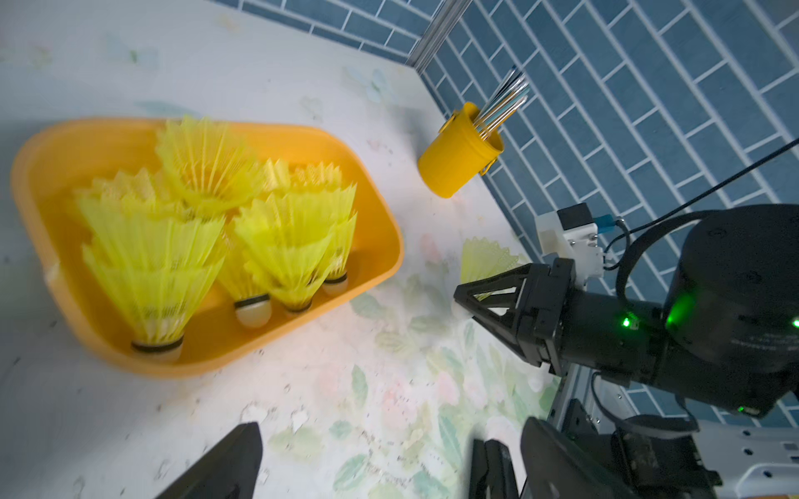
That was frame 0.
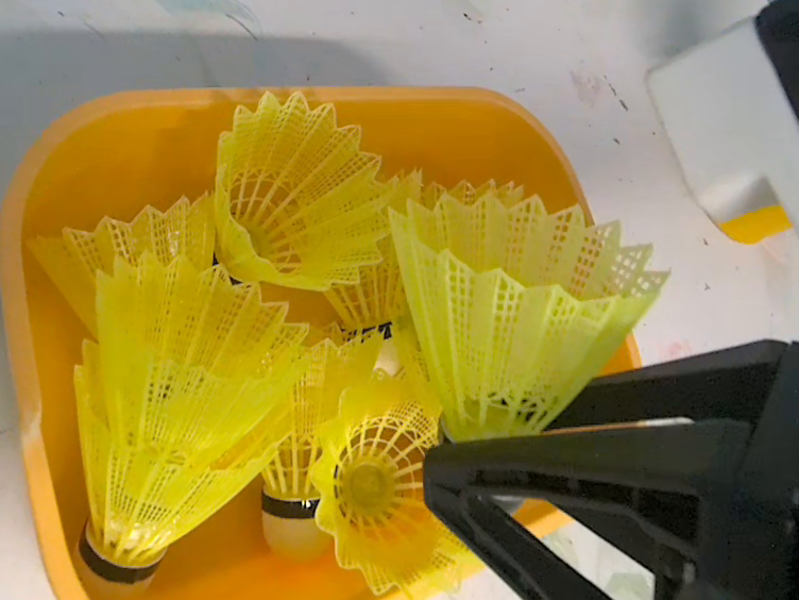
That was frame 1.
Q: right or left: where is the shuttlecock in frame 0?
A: Left
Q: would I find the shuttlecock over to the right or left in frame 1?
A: Right
